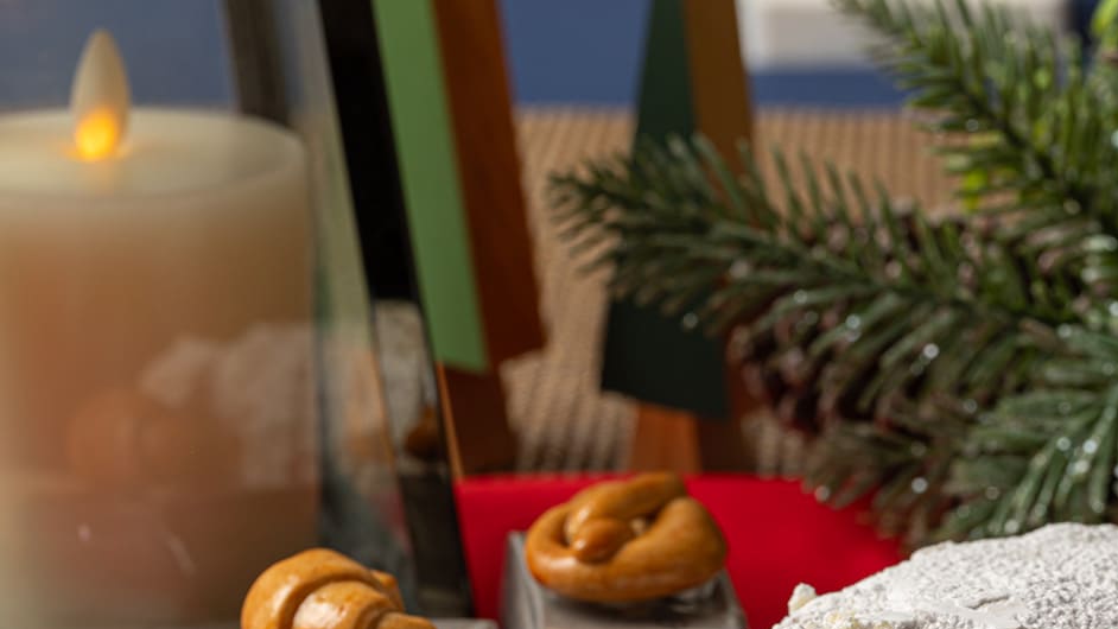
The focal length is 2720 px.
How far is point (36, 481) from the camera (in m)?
0.620
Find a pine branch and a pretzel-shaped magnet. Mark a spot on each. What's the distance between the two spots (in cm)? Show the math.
Pine branch: at (820, 269), depth ≈ 67.2 cm
Pretzel-shaped magnet: at (626, 541), depth ≈ 61.5 cm
Offset in the image plane ≈ 8.4 cm
Depth offset = 67.2 − 61.5 = 5.7 cm
Total distance = √(offset in the image plane² + depth offset²) = √(8.4² + 5.7²) = 10.2 cm
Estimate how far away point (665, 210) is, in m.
0.687
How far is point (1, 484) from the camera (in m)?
0.619
